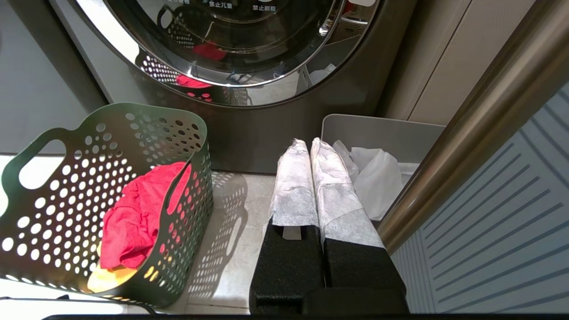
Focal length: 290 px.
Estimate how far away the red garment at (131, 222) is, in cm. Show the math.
True size ~ 24.6 cm
Endpoints: (115, 266), (152, 169)
Size in the image = sqrt((152 - 115)**2 + (266 - 169)**2) = 104 px
Depth = focal length * true size / size in the image = 290 * 24.6 / 104 = 68.6 cm
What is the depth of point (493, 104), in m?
0.225
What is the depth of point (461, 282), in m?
0.272
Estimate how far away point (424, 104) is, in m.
0.628
